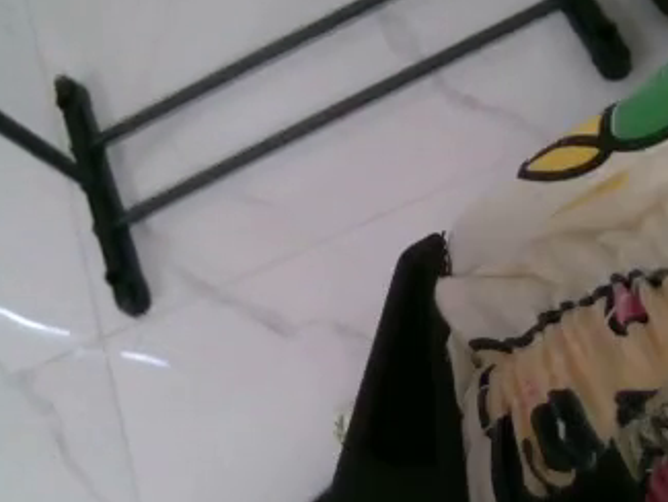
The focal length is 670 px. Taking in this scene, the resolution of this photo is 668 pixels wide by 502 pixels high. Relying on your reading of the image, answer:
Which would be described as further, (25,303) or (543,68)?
(25,303)

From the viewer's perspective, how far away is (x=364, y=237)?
866 mm

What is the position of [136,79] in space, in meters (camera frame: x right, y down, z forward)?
(-0.299, -0.263, 1.064)

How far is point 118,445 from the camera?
0.867 m

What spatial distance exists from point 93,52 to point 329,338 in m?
0.629

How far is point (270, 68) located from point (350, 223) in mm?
283

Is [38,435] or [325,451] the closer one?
[325,451]

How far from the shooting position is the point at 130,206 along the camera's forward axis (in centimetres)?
98.6

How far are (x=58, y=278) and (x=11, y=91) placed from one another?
1.164 ft

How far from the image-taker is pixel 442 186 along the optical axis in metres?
0.860

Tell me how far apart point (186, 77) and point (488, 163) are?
1.586 feet

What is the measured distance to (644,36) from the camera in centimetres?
84.8

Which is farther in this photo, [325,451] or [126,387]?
[126,387]

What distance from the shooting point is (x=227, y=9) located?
1.059 metres

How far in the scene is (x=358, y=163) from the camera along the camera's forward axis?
90.6 centimetres

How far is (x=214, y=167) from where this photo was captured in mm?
963

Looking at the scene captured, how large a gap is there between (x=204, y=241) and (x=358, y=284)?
0.759ft

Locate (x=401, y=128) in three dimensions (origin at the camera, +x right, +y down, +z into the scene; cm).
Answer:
(9.5, -16.5, 90.4)

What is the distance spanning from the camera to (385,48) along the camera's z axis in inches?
37.56

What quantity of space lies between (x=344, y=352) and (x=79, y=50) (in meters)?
0.679

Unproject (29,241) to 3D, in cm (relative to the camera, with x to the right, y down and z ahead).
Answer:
(-44.2, -1.2, 101.9)
